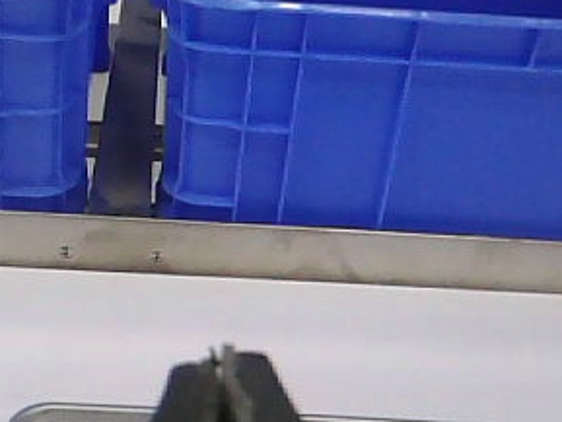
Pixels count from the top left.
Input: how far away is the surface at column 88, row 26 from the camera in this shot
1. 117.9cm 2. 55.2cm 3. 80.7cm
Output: 2. 55.2cm
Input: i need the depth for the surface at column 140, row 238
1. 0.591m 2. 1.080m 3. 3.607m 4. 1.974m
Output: 1. 0.591m
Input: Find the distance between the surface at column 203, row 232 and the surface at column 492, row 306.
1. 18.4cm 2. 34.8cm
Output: 1. 18.4cm
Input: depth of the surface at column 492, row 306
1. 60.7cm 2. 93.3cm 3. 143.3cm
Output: 1. 60.7cm
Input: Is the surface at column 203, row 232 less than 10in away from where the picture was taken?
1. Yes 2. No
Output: 2. No
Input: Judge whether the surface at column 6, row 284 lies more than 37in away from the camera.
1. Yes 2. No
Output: 2. No
